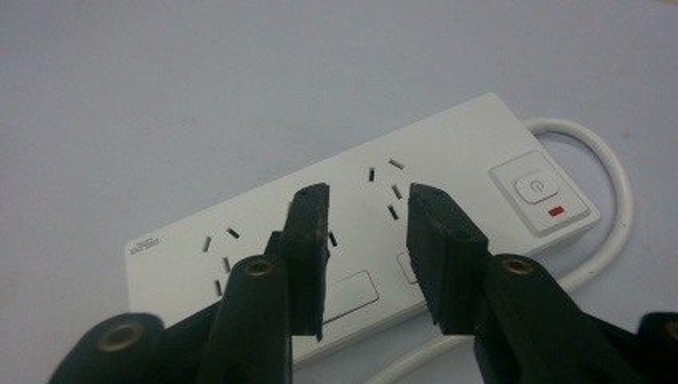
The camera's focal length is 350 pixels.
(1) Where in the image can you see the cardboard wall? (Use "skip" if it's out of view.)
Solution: skip
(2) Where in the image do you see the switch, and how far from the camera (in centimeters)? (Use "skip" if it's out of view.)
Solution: (541, 192), 15.8 centimetres
